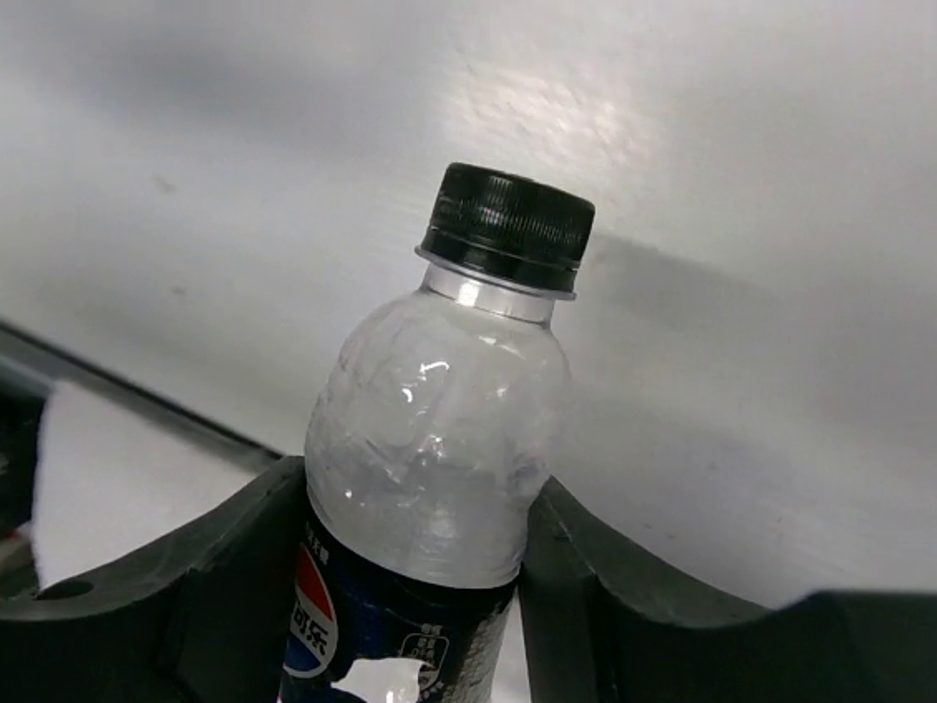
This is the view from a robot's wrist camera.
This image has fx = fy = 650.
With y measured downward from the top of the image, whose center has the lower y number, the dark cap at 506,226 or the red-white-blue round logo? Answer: The dark cap
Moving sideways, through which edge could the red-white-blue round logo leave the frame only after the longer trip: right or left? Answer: Right
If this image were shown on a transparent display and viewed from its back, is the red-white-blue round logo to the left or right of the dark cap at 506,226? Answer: Right
